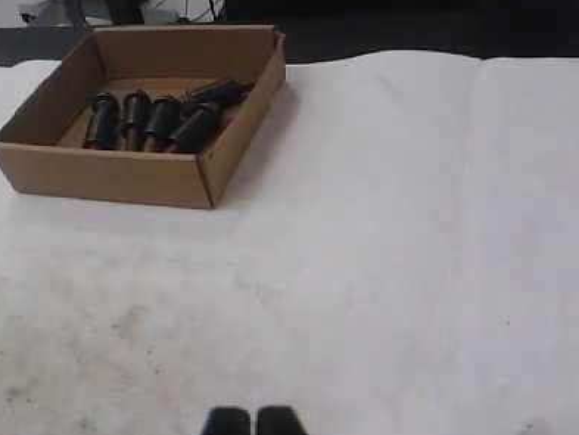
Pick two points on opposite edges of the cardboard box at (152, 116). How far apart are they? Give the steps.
Physical span ≈ 17.0 cm
Endpoints: (13, 116), (264, 116)
Apparent span = 264 − 13 = 251 px
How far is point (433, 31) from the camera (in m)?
0.542
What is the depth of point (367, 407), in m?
0.320
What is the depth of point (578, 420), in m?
0.298
